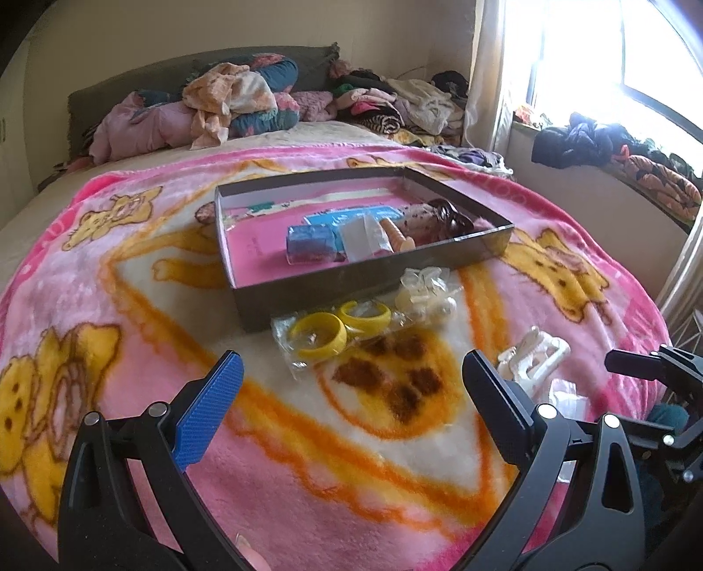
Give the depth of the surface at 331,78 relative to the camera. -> about 5.2 feet
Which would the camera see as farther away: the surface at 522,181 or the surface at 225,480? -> the surface at 522,181
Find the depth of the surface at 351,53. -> about 5.5 feet
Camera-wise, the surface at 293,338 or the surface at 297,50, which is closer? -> the surface at 293,338
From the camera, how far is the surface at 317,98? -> about 4.7 feet
